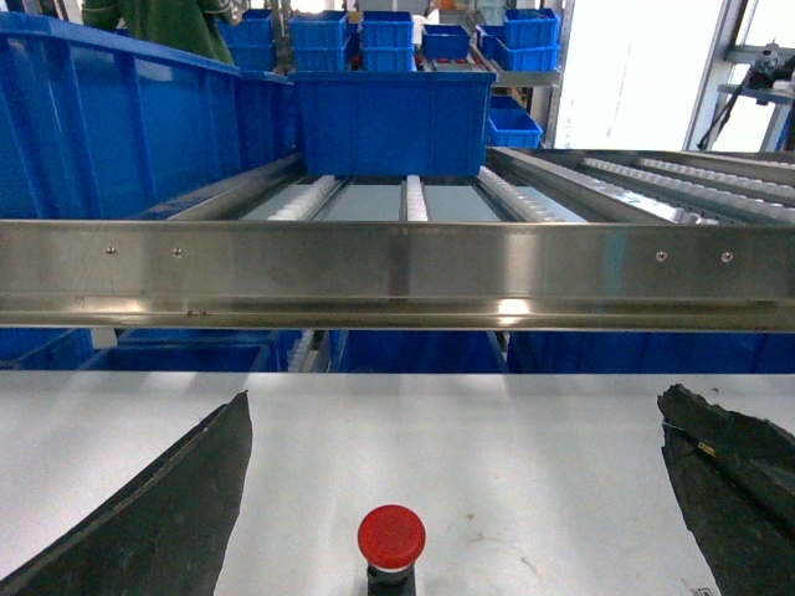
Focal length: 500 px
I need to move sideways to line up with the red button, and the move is 1.8 cm to the left.
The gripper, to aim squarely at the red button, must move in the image down.
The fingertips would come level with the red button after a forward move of 10.5 cm.
